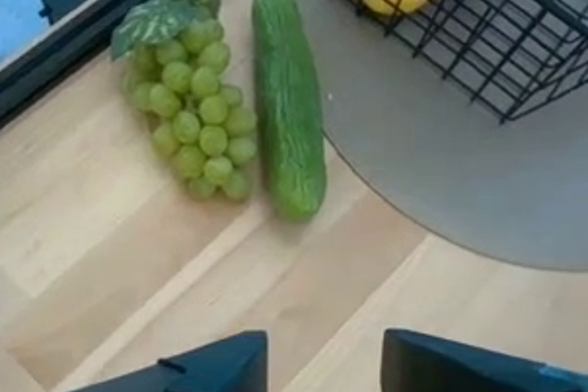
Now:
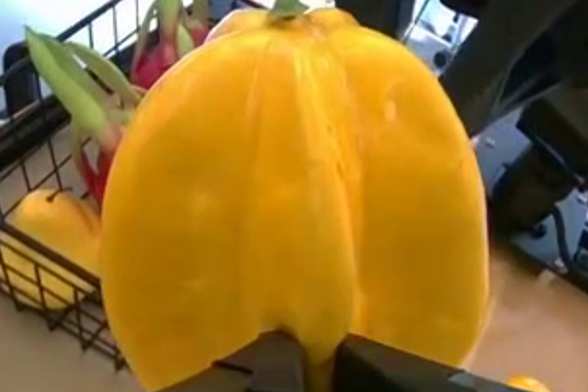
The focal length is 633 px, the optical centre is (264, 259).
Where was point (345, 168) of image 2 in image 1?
out of view
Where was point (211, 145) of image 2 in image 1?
out of view
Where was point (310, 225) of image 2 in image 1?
out of view
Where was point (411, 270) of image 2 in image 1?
out of view
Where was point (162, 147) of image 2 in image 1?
out of view
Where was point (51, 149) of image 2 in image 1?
out of view
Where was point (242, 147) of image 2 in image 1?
out of view
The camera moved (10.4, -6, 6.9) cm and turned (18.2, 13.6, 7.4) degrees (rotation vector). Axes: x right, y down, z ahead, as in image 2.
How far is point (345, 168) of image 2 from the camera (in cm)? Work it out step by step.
Same point in image 1: out of view, so can't triangulate
Estimated depth ≈ 11.0 cm
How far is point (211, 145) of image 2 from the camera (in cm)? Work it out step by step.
Same point in image 1: out of view, so can't triangulate
Estimated depth ≈ 11.0 cm
